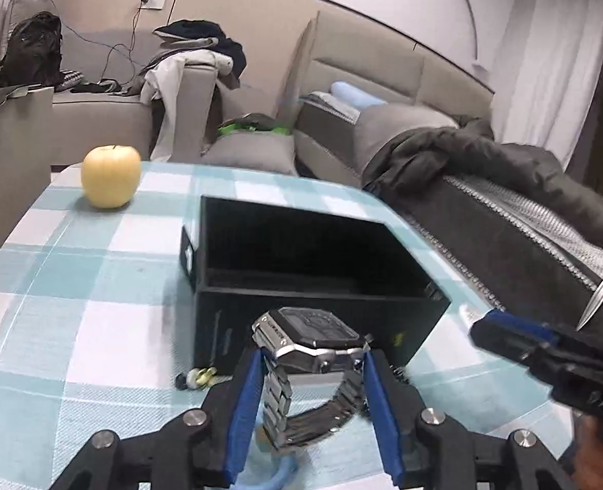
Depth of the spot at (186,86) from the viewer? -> 112.6 centimetres
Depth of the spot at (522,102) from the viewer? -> 198.0 centimetres
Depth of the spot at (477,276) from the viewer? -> 68.7 centimetres
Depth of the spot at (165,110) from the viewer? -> 110.1 centimetres
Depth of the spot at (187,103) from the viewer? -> 117.0 centimetres
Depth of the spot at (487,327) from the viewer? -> 15.9 centimetres
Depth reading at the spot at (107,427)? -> 12.9 centimetres
